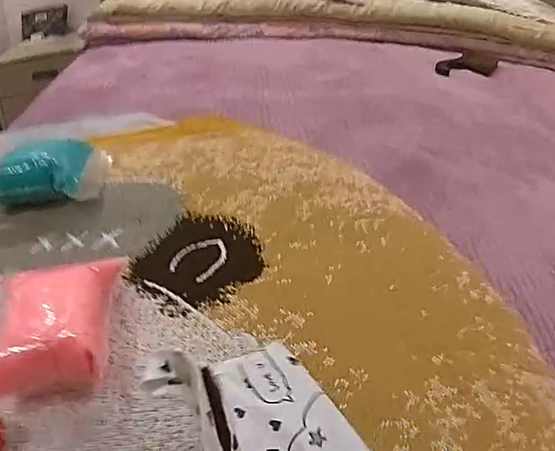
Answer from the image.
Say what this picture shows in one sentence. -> A bed with a purple cover has a large round patterned fabric item in front, with plastic-wrapped packets and a white pouch with black drawings on it.
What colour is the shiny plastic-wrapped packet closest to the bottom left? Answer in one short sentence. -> It is pink.
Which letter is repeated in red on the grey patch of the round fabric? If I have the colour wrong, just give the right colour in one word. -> White
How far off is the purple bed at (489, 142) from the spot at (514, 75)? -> 59.4 centimeters
